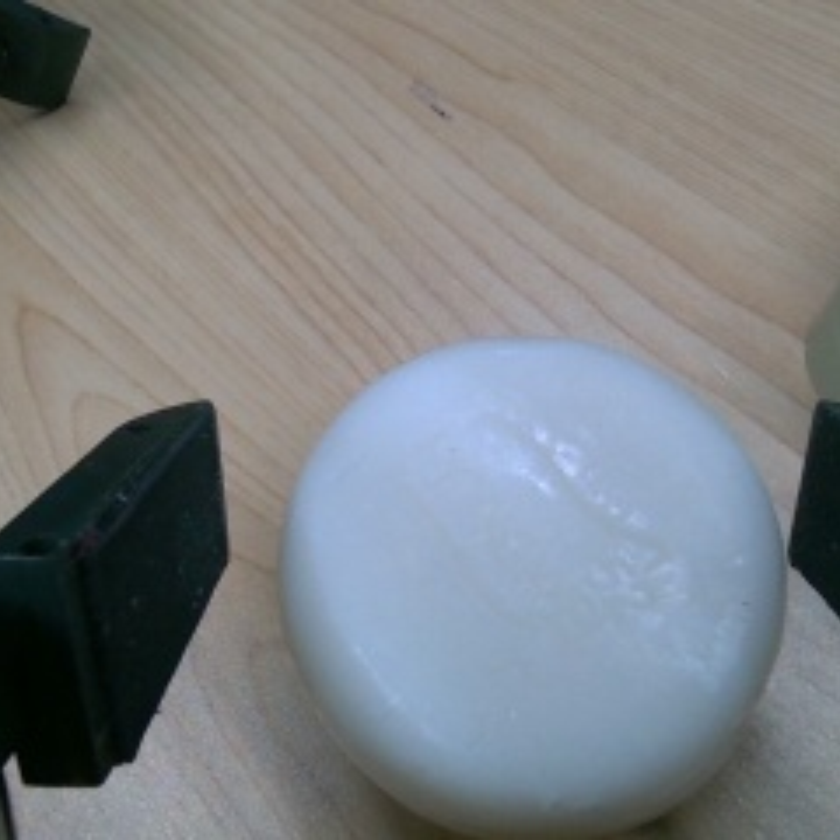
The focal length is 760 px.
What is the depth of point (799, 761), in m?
0.109
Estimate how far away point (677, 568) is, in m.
0.089
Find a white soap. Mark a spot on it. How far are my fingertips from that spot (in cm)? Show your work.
Where the fingertips would meet: pixel (506, 463), depth ≈ 11.2 cm
White soap: pixel (533, 544), depth ≈ 9.1 cm
Ahead = object depth − fingertip depth = 9.1 − 11.2 = -2.1 cm
Right of the fingertips ≈ 0.2 cm
Down from the fingertips ≈ 0.8 cm
Distance = √(ahead² + right² + down²) = √((-2.1)² + 0.2² + 0.8²) = 2.3 cm
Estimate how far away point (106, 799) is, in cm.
11.3
